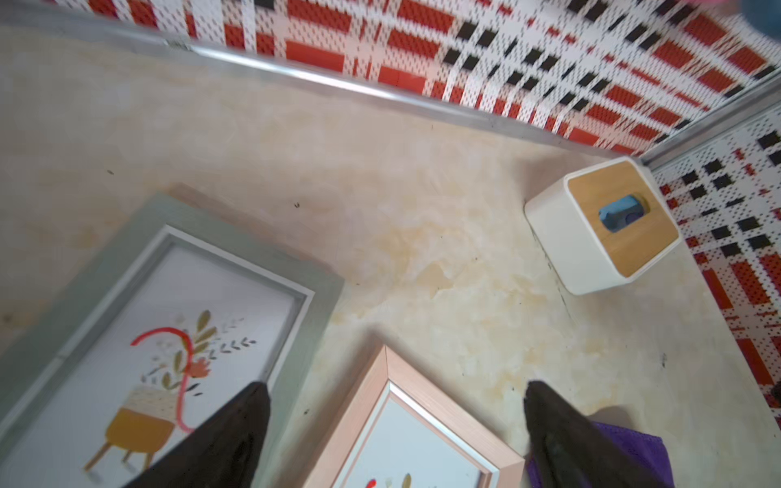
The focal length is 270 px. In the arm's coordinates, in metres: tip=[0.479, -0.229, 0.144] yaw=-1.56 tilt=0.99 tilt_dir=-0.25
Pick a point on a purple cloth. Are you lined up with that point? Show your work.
Purple cloth: pixel (644, 446)
Spot straight below the gripper: (329, 393)
Gap right in the image ≈ 0.288 m
Gap up in the image ≈ -0.043 m
Image right, in the arm's axes = (cos(yaw), sin(yaw)) = (cos(-1.56), sin(-1.56)) = (0.011, -1.000)
Image up, in the arm's axes = (-sin(yaw), cos(yaw)) = (1.000, 0.011)
Move = gap right × image right + gap up × image up = 0.288 × (0.011, -1.000) + (-0.043) × (1.000, 0.011) = (-0.040, -0.288) m
New position = tip + move = (0.479, -0.229) + (-0.040, -0.288) = (0.439, -0.517) m
Length of the move = √((-0.040)² + (-0.288)²) = 0.291 m
Lined up (within 0.02 m)? 0.291 ≥ 0.02, so no
